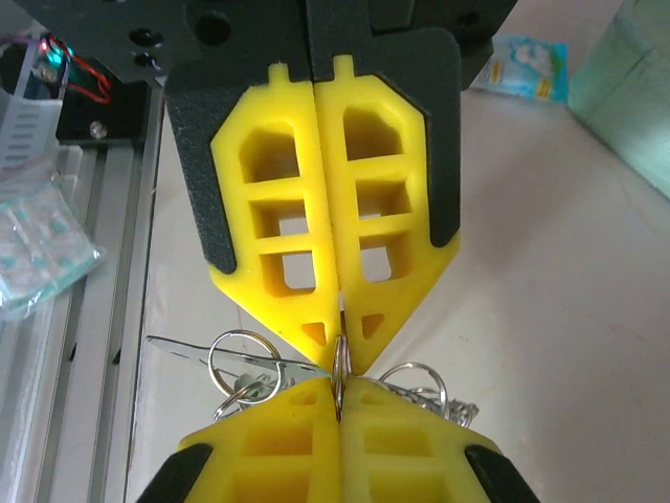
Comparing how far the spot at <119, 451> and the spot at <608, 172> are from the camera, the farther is the spot at <608, 172>.
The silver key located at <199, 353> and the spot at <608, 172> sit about 385 mm from each other.
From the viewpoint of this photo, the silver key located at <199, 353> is 280 mm away.
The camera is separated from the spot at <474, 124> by 388 mm.
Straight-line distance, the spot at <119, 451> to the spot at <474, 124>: 386 mm.
